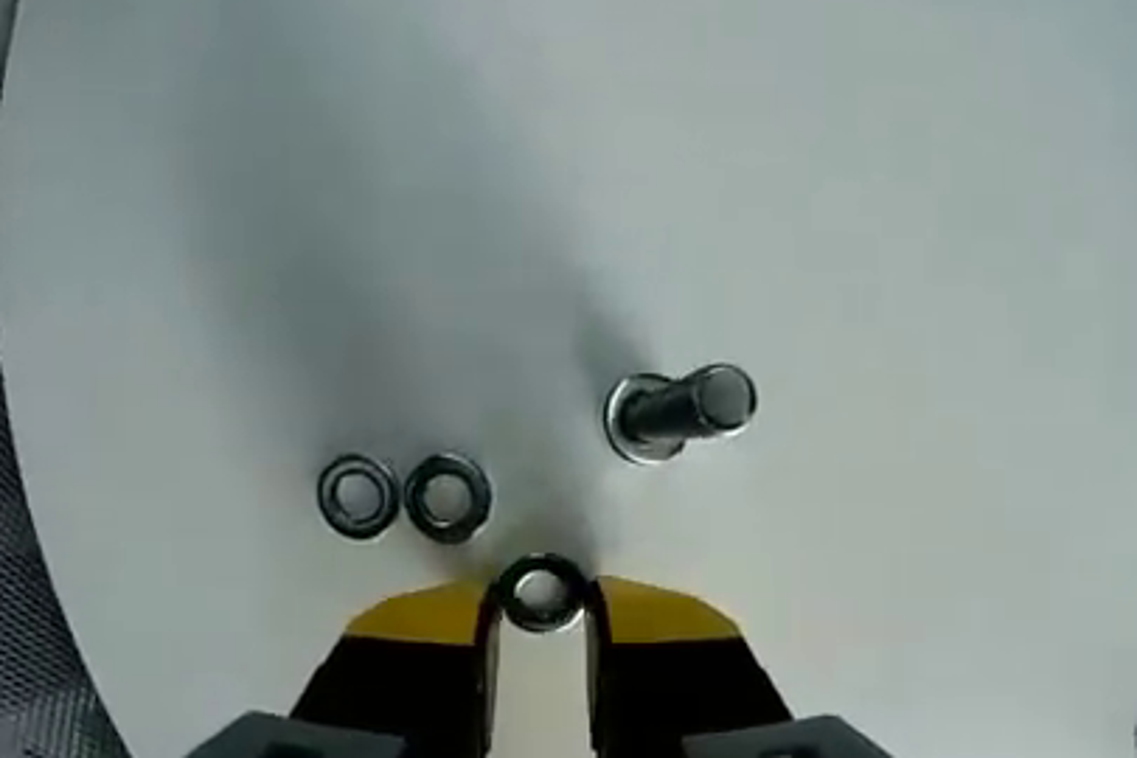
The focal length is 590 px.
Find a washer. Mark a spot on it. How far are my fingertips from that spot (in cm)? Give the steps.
Where the fingertips would meet: at (570, 564), depth ≈ 12.8 cm
Washer: at (442, 467), depth ≈ 12.8 cm
Forward = object depth − fingertip depth = 12.8 − 12.8 = 0.0 cm
Right of the fingertips ≈ -2.9 cm
Down from the fingertips ≈ -2.3 cm
Total distance = √(forward² + right² + down²) = √(0.0² + (-2.9)² + (-2.3)²) = 3.7 cm
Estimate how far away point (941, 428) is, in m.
0.127
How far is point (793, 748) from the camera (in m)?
0.050
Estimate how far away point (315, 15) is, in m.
0.157
